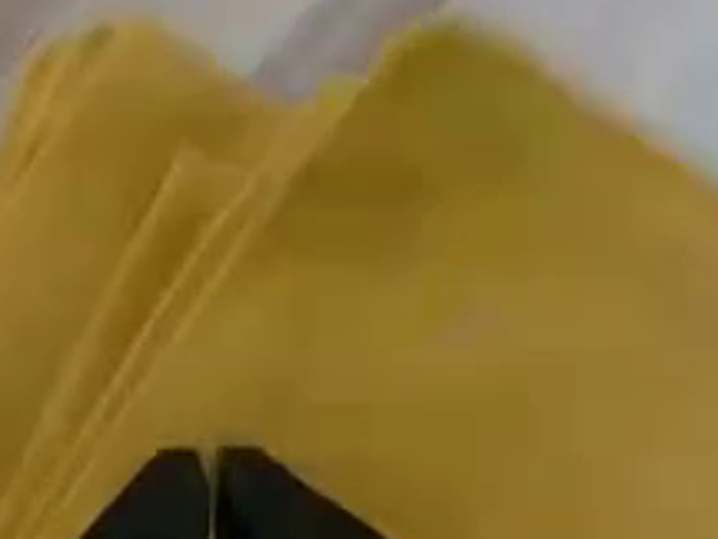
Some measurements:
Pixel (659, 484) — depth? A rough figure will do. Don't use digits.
fourteen centimetres
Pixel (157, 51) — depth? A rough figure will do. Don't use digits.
fourteen centimetres
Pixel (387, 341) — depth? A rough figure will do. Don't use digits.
fourteen centimetres
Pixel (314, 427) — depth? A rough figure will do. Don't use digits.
thirteen centimetres
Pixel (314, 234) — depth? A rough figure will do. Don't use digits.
fourteen centimetres
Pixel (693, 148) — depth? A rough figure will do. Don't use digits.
sixteen centimetres
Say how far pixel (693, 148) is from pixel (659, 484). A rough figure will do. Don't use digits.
five centimetres
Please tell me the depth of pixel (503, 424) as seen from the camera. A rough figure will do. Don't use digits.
fourteen centimetres
